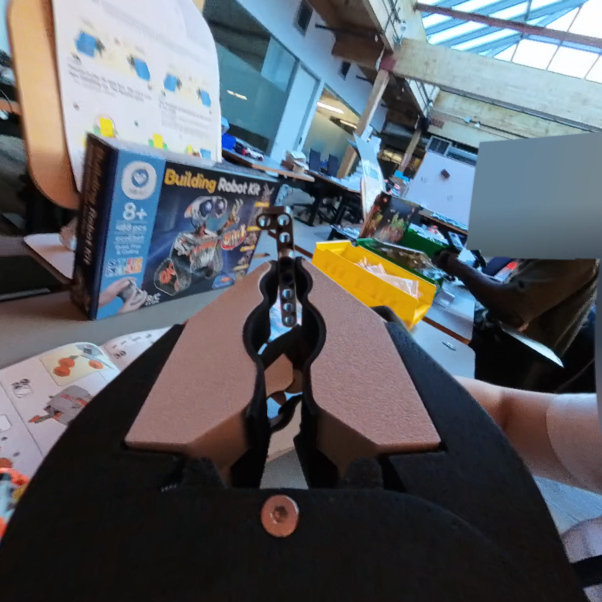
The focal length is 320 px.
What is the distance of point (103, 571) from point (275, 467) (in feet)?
1.069

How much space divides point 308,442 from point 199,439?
236 mm

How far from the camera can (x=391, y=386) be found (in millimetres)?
77

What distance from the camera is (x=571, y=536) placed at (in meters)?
0.316

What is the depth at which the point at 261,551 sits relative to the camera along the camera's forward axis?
1.86 inches

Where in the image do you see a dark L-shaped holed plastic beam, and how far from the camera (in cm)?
(285, 269), 13.7 cm

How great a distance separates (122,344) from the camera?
395 mm

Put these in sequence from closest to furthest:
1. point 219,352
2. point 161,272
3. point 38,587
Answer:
point 38,587, point 219,352, point 161,272

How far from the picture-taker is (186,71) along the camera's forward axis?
1.683 feet

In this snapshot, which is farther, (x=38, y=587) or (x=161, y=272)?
(x=161, y=272)

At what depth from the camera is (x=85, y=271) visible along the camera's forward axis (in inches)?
15.66

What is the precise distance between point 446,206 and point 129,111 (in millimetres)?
4029

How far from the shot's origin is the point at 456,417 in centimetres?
7.1

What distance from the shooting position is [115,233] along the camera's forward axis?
377mm

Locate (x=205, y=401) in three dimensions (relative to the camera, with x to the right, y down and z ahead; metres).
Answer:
(-0.022, 0.023, 0.073)

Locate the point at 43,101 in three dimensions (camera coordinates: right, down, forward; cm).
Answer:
(-29.8, -23.1, 35.3)

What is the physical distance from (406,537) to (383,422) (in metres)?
0.022
